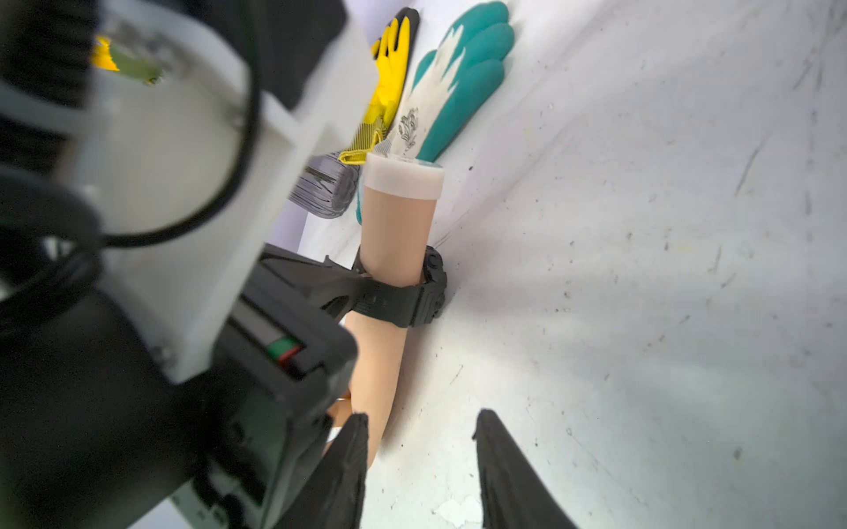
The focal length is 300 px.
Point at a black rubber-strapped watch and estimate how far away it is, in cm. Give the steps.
Location: (410, 305)
Edges: (377, 319), (445, 273)
Apparent size = √((445 − 377)² + (319 − 273)²) = 82 px
True size ≈ 5.4 cm
Depth = focal length × true size / apparent size = 300 × 5.4 / 82 = 19.8 cm
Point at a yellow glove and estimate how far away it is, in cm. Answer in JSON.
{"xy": [392, 48], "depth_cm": 39.9}
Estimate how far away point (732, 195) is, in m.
0.107
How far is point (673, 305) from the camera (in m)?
0.111
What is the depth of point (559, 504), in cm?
12.3
